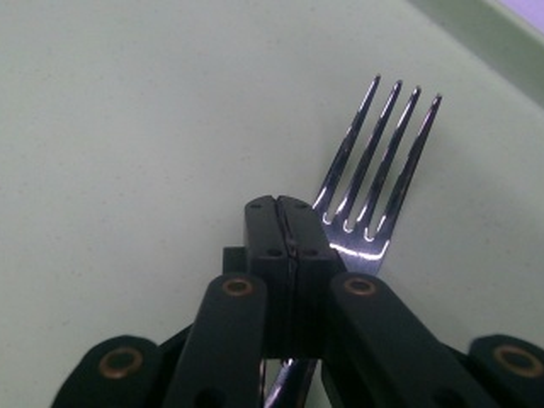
The vector from the fork at column 357, row 245 to the surface at column 97, row 21 has a length of 4.9 inches.
The surface at column 468, row 238 sits 4.5 inches from the camera.
The distance between the camera and the surface at column 38, row 17 comes out to 5.4 inches.
From the surface at column 130, row 165 to the surface at column 90, row 145 it is 0.7 inches.
